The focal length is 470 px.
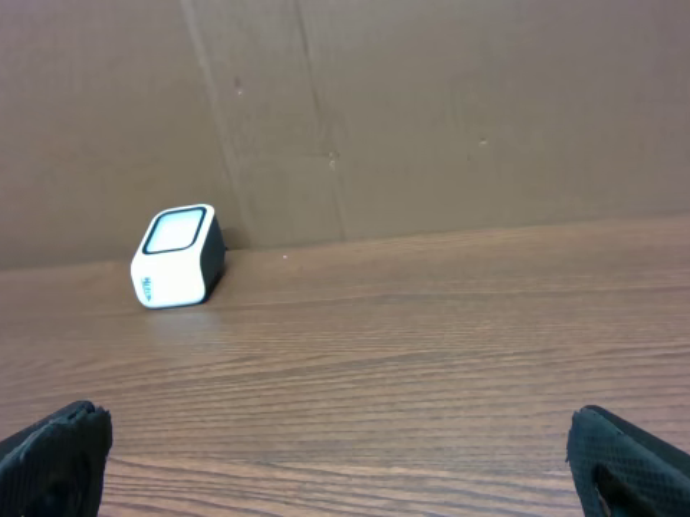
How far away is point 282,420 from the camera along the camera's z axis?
0.36 metres

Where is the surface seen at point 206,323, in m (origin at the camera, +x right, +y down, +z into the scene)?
(-0.154, 0.073, 0.520)

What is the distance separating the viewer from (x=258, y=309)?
0.53 m

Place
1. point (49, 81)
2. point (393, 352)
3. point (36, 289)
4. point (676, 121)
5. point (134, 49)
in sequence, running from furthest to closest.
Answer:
point (36, 289), point (49, 81), point (134, 49), point (676, 121), point (393, 352)

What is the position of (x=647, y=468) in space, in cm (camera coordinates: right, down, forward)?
(4.7, 3.3, 7.1)

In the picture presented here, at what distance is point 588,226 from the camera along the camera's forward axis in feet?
1.85

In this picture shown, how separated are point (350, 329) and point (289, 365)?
7.1 cm

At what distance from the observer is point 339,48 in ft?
1.81

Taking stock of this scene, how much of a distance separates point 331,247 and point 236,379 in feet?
0.89

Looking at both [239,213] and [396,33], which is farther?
[239,213]

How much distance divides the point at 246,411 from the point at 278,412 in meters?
0.03

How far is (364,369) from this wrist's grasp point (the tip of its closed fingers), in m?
0.31

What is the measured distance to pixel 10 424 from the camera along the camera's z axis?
1.378 feet

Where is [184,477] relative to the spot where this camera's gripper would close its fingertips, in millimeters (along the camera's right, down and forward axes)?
(-113, 120, 234)

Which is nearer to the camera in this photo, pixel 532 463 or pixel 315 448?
pixel 532 463

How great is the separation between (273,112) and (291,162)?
2.70 inches

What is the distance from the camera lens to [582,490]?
0.09 m

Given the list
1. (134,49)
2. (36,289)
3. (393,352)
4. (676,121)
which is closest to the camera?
(393,352)

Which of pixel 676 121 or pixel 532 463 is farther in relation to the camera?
pixel 676 121

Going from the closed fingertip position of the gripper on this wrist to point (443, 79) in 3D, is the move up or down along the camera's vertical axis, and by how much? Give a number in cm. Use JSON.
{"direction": "up", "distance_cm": 24.4}

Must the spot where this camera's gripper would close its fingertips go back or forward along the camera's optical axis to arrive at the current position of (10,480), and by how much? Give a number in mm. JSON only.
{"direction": "back", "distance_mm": 27}

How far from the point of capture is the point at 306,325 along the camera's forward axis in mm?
478

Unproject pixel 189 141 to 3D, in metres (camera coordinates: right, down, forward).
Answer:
(-0.217, -0.163, 0.647)

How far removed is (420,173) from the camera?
1.966ft

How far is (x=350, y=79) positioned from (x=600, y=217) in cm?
35.4

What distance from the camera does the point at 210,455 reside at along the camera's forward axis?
34.2cm

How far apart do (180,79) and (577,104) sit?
0.49 meters
